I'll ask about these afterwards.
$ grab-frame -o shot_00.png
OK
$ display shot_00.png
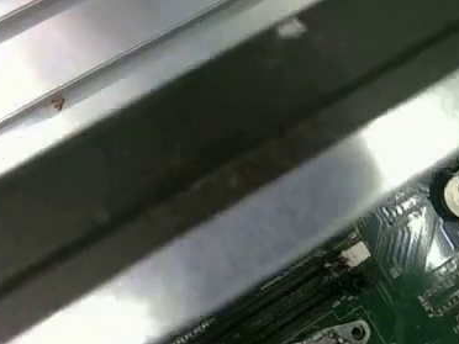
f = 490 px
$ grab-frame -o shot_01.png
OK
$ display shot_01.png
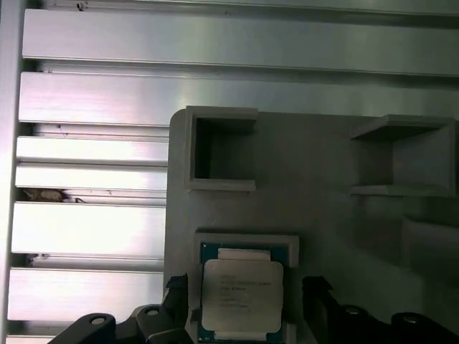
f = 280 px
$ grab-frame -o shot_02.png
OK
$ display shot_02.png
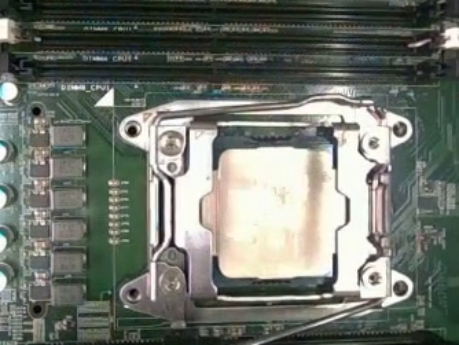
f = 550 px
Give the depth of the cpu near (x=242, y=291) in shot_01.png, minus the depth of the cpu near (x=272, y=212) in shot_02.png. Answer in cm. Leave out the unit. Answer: -3.5
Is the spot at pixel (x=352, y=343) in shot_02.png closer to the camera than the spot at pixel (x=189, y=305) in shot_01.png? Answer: no
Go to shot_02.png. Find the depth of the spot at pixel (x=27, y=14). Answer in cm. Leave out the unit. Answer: 16.6
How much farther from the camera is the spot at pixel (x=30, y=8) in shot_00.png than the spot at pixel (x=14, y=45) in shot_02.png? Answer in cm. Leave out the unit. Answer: 5.7
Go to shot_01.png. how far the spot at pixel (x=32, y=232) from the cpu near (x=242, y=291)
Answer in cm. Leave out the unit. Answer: 13.1
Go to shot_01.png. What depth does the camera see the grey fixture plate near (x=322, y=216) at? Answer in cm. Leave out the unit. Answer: 16.8
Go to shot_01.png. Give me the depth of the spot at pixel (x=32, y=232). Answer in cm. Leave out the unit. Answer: 17.0
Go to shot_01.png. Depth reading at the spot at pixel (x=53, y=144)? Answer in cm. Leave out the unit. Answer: 17.3
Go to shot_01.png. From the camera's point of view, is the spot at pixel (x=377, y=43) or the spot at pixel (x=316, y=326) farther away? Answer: spot at pixel (x=377, y=43)
